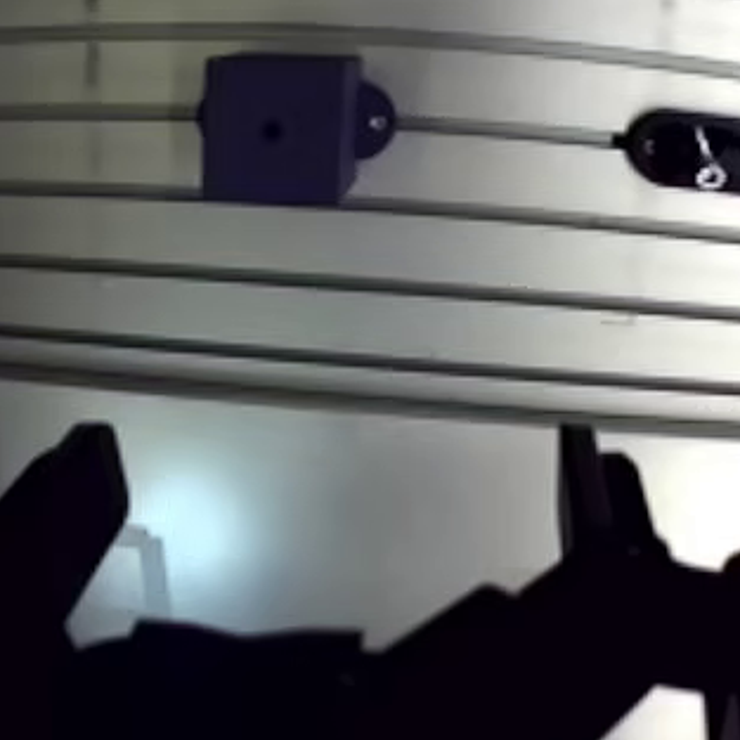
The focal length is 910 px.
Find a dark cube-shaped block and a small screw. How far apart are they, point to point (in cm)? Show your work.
Dark cube-shaped block: at (277, 117), depth: about 44.7 cm
Small screw: at (712, 176), depth: about 47.6 cm
Difference across the image: about 23.1 cm
Depth difference = 47.6 - 44.7 = 2.9 cm
Straight-line distance = sqrt(difference across the image^2 + depth difference^2) = sqrt(23.1^2 + 2.9^2) = 23.3 cm
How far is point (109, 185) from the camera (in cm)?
53.1
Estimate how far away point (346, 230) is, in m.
0.54
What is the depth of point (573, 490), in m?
0.14
